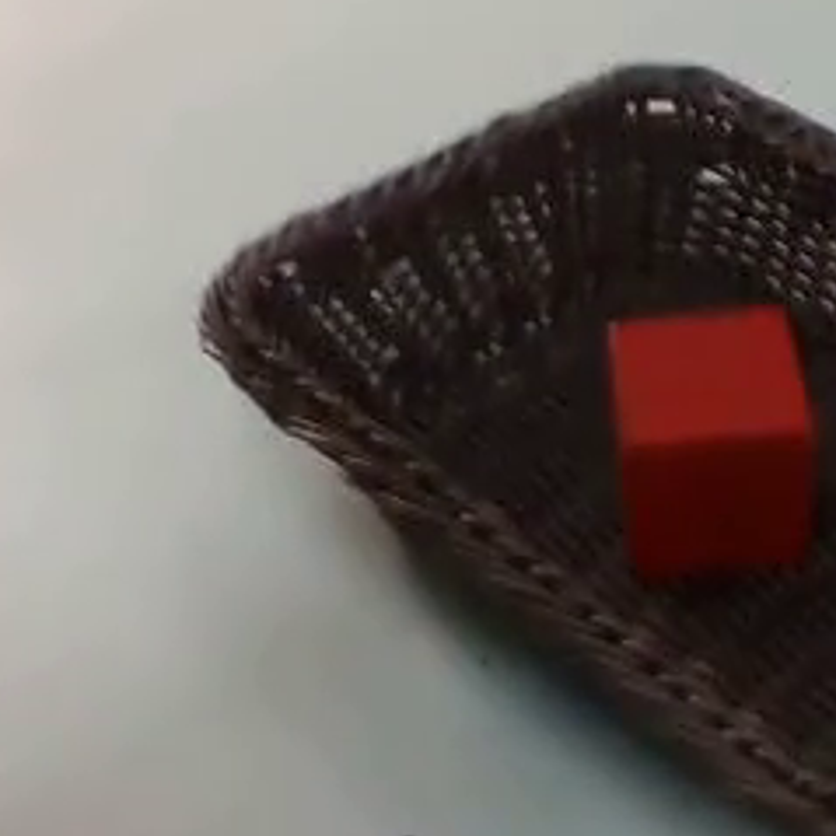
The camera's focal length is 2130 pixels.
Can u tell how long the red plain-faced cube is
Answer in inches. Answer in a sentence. Along its longest axis, the red plain-faced cube measures 2.8 inches.
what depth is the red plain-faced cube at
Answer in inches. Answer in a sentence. The red plain-faced cube is at a depth of 21.6 inches.
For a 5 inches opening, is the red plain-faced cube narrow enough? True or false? true
